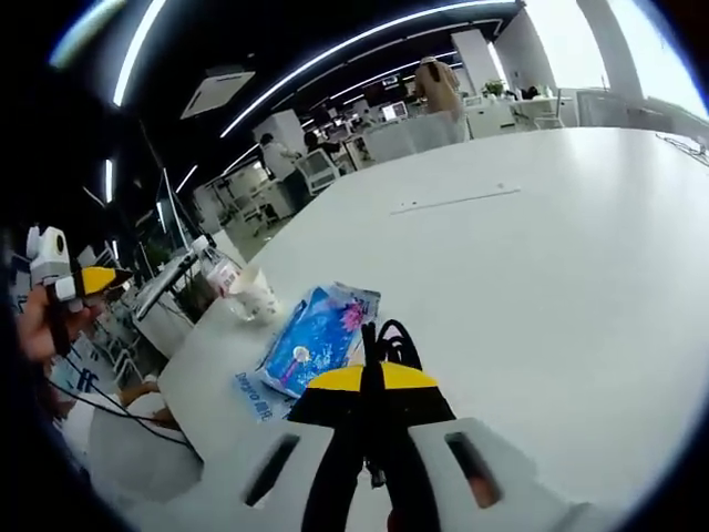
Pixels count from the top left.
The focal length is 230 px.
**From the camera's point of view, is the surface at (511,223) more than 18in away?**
No.

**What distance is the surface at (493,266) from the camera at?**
26.6cm.

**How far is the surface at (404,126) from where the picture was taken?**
107.0cm.

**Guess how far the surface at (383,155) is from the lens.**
115.7cm.

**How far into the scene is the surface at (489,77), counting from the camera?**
379.5cm.

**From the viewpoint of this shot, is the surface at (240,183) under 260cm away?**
No.

